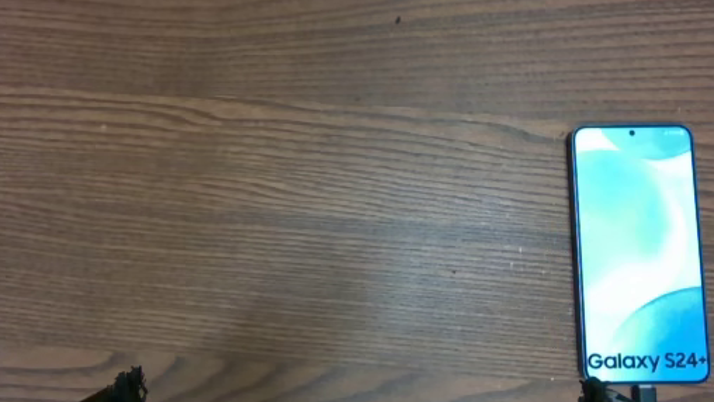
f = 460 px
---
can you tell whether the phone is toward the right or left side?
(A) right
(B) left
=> A
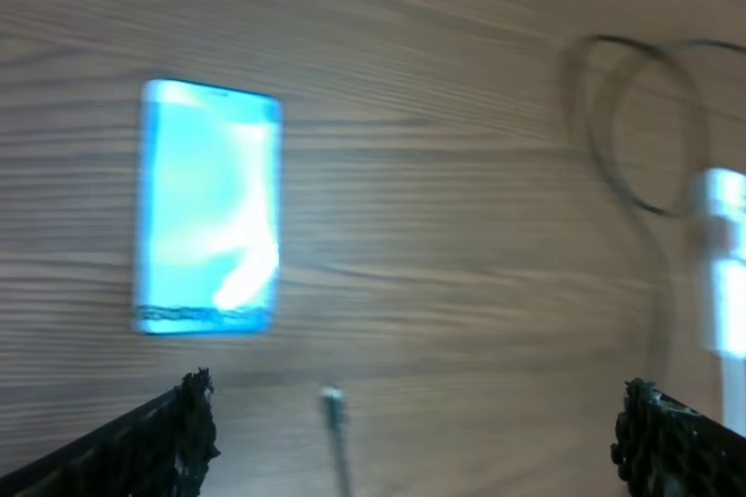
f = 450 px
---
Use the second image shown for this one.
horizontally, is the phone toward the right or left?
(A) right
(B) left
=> B
